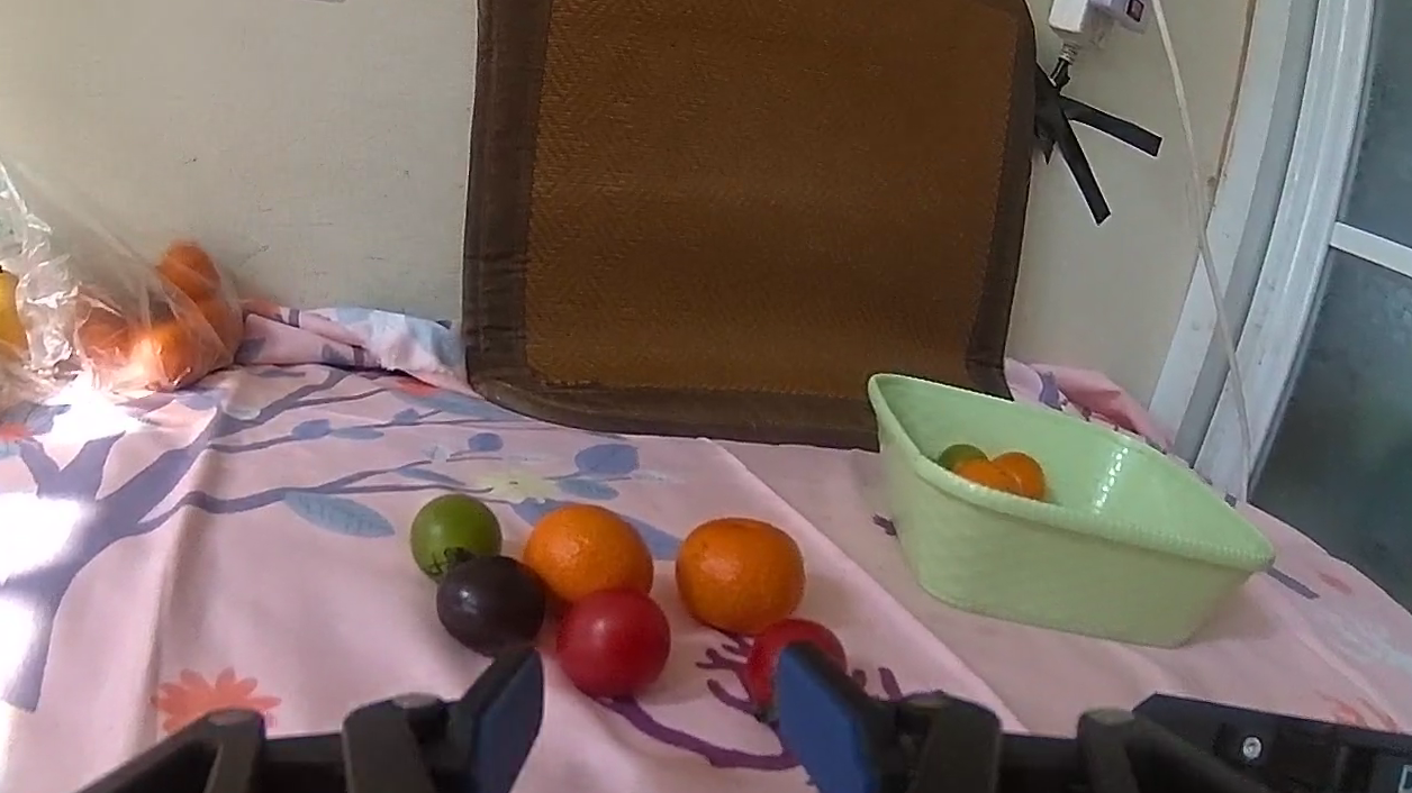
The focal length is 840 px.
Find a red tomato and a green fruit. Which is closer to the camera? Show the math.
Red tomato: pixel (612, 641), depth: about 20.7 cm
Green fruit: pixel (453, 537), depth: about 23.6 cm
Comparison: 20.7 < 23.6
Closer: red tomato
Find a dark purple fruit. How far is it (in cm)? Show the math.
Location: (489, 602)
Endpoints: (436, 605), (548, 605)
Size in the image = 548 - 436 = 112 px
Physical size: about 3.0 cm
Depth = focal length * physical size / size in the image = 840 * 3.0 / 112 = 22.5 cm
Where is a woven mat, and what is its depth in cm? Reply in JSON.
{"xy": [756, 167], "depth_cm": 47.9}
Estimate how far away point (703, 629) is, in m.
0.255
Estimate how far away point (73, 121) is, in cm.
34.7
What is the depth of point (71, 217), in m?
0.322
